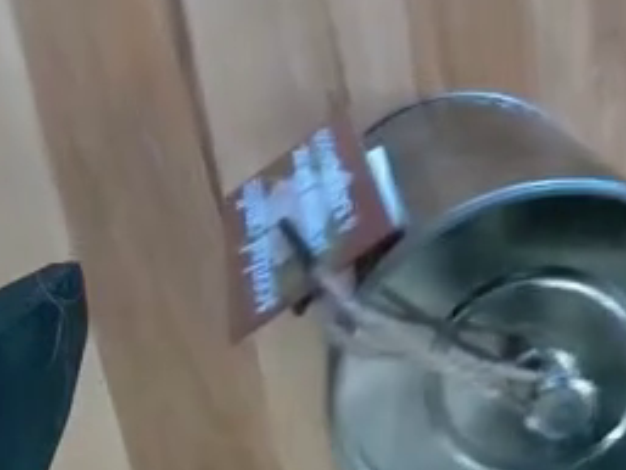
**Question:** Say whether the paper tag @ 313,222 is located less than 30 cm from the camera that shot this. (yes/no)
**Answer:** Yes.

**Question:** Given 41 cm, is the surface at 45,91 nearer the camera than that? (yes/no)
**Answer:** Yes.

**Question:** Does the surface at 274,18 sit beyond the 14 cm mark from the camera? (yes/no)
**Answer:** Yes.

